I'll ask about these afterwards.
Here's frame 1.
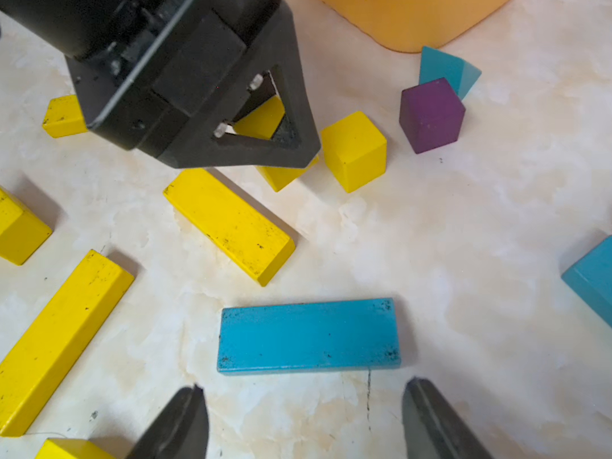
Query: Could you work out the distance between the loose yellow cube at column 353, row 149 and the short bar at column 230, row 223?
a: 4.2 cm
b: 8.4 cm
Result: b: 8.4 cm
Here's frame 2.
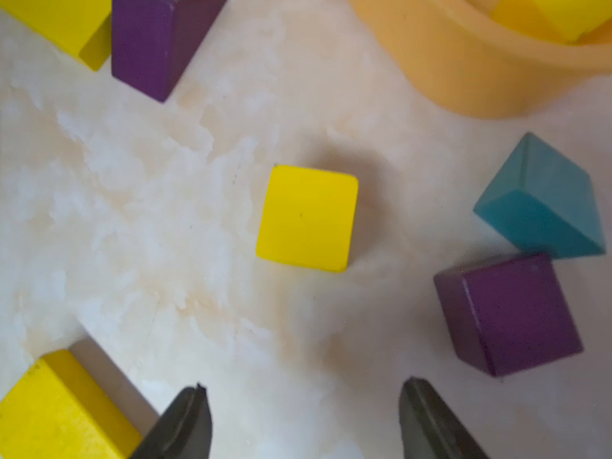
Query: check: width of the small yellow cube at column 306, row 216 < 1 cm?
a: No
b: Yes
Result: a: No
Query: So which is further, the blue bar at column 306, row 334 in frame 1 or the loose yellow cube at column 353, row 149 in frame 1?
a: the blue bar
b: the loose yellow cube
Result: b: the loose yellow cube
